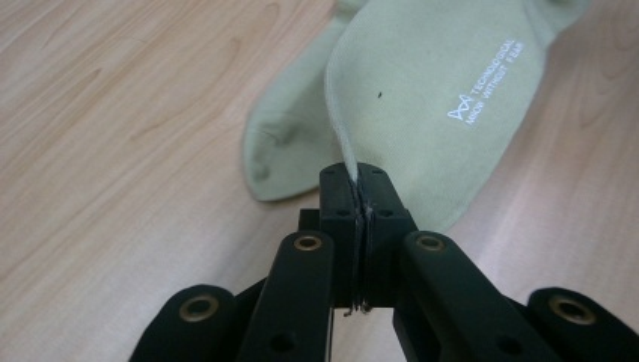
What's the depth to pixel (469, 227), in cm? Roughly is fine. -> ~18 cm.
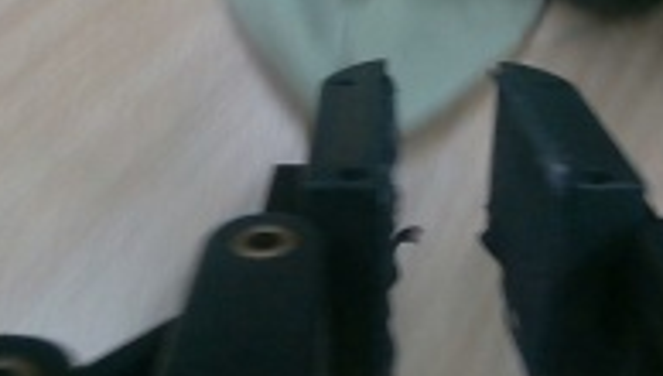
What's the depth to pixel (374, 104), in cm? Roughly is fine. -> ~9 cm.
